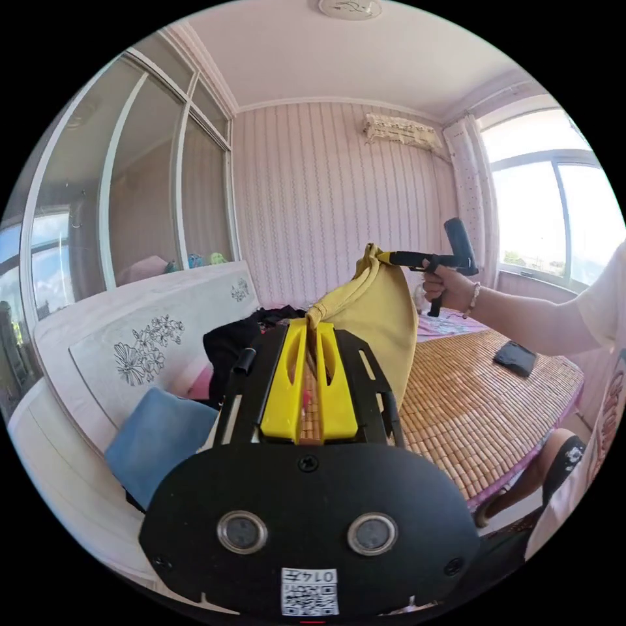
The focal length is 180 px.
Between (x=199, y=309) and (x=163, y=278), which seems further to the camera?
(x=199, y=309)

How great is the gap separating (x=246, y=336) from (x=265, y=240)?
210.8 cm

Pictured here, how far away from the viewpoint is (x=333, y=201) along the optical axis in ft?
7.49

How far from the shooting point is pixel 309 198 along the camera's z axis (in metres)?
2.27

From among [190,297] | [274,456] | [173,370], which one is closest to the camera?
[274,456]

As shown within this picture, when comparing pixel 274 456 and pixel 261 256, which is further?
pixel 261 256

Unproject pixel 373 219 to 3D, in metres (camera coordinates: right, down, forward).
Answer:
(0.852, -1.444, 2.353)

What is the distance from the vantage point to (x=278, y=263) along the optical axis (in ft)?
8.44

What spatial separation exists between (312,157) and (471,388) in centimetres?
314.4

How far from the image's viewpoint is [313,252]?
2.53 m

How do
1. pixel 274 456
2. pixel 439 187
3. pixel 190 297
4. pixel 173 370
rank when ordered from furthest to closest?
1. pixel 439 187
2. pixel 190 297
3. pixel 173 370
4. pixel 274 456

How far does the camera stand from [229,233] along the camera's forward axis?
2.30 meters

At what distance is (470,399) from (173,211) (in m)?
2.26

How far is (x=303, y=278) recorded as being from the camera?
8.707 feet

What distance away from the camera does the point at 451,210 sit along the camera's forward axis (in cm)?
221.1

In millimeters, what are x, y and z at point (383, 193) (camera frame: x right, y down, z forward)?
(1016, -1844, 2210)

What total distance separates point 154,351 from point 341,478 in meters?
1.09

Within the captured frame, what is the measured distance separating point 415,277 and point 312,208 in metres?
1.84

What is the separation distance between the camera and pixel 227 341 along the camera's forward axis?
0.77m

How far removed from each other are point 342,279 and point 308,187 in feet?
4.69

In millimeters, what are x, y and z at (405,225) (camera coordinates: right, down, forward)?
(1380, -1407, 2364)

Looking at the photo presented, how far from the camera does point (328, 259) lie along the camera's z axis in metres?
2.56

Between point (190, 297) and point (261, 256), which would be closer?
point (190, 297)
